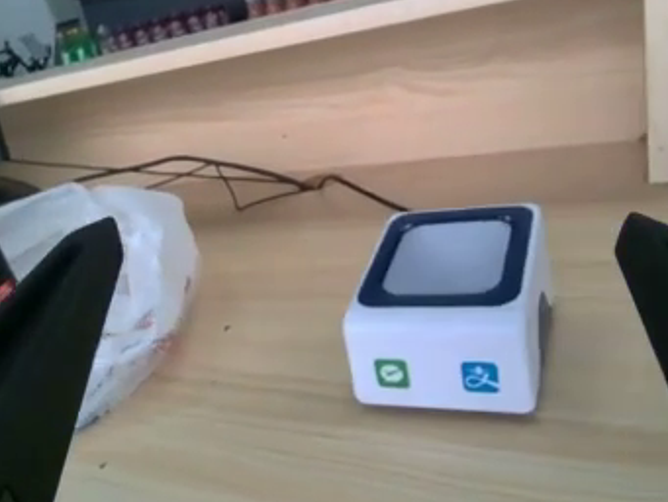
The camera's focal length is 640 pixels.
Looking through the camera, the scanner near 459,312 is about thirty-two centimetres away.
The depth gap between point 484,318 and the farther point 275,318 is sixteen centimetres.
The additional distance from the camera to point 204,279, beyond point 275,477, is twenty-four centimetres.
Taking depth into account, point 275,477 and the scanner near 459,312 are thirteen centimetres apart.
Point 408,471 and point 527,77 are forty-four centimetres apart.
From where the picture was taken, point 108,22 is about two hundred forty-five centimetres away.
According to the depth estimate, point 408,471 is thirty-two centimetres from the camera.
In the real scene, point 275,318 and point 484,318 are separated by twenty centimetres, point to point.
